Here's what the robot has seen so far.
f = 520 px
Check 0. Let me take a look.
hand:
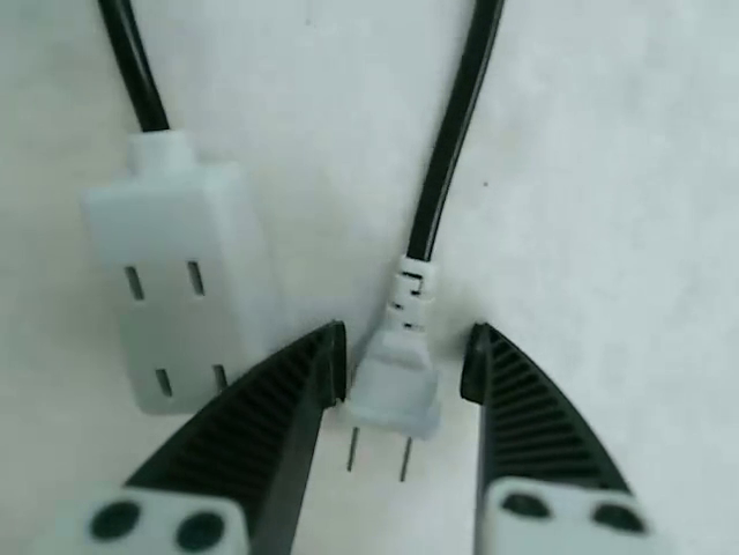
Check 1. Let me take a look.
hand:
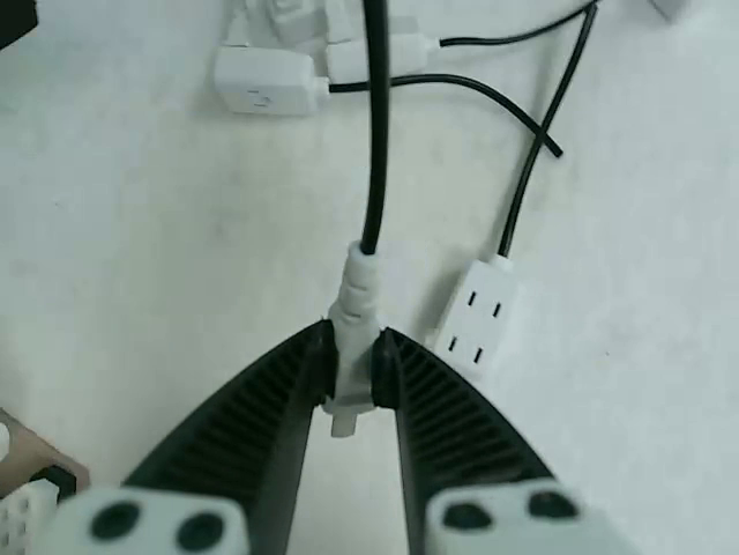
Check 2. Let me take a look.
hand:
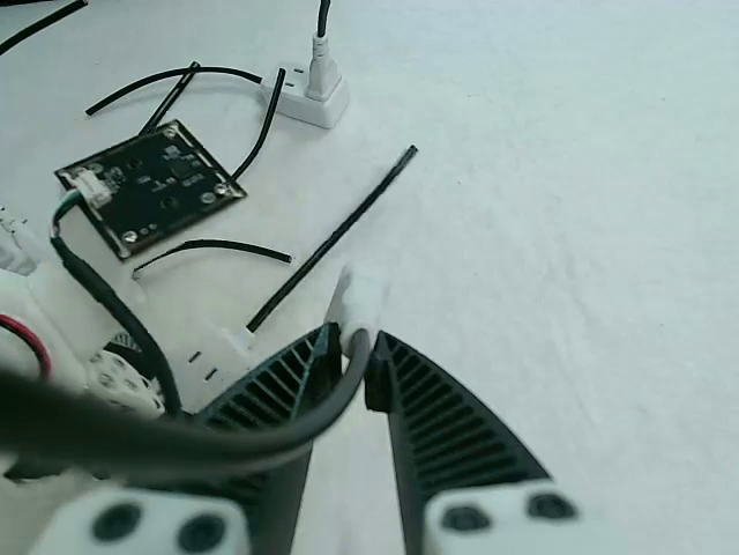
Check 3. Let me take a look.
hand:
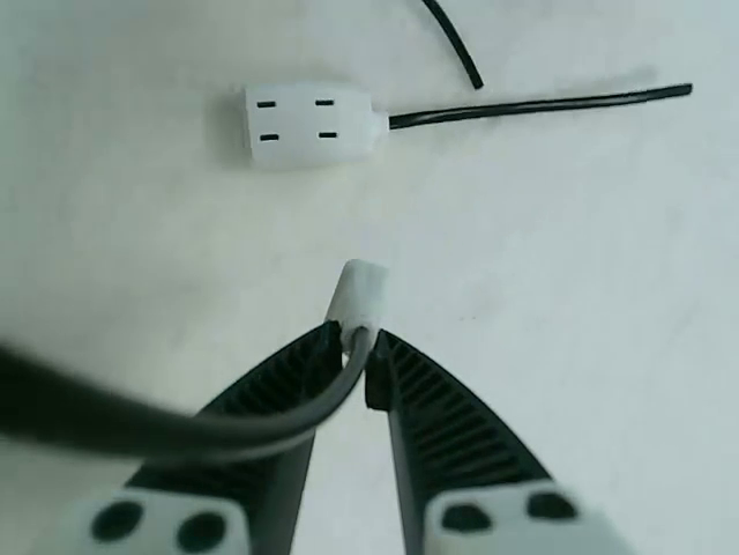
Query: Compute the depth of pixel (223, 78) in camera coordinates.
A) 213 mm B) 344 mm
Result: A) 213 mm
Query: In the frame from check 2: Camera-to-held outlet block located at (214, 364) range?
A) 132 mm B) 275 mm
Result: B) 275 mm
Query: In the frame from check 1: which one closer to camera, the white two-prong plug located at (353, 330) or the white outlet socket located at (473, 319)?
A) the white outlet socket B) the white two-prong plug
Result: B) the white two-prong plug
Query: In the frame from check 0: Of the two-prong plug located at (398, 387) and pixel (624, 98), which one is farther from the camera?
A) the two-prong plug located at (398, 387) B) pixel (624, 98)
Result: A) the two-prong plug located at (398, 387)
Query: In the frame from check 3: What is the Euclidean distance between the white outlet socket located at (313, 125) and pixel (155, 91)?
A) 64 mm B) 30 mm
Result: A) 64 mm
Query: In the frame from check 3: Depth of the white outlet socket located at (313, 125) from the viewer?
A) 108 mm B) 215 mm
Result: B) 215 mm
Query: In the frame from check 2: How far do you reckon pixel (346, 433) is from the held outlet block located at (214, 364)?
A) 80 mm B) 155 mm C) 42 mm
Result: A) 80 mm
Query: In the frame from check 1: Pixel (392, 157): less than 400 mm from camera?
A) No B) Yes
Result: B) Yes
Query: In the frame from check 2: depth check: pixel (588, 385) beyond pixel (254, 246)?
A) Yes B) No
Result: B) No
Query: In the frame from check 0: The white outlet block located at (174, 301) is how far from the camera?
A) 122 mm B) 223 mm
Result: A) 122 mm
